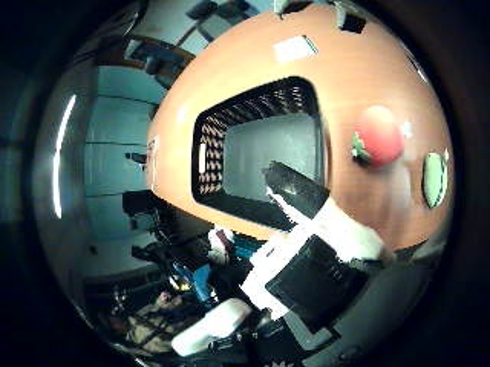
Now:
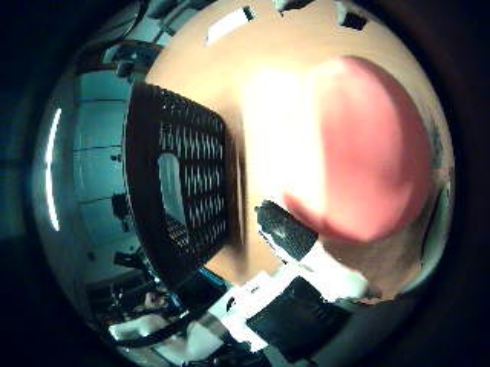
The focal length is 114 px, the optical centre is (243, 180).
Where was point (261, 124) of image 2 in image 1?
[338, 123]
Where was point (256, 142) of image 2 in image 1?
[336, 132]
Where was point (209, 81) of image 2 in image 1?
hidden
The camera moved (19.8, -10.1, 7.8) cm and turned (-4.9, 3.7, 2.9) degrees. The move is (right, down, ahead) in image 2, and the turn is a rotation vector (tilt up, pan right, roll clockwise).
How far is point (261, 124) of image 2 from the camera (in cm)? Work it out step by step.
In image 1: (338, 123)
Lens distortion: too large to triangulate
Depth by eye: about 14.1 cm
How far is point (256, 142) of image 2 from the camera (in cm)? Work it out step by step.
In image 1: (336, 132)
Lens distortion: too large to triangulate
Depth by eye: about 14.9 cm
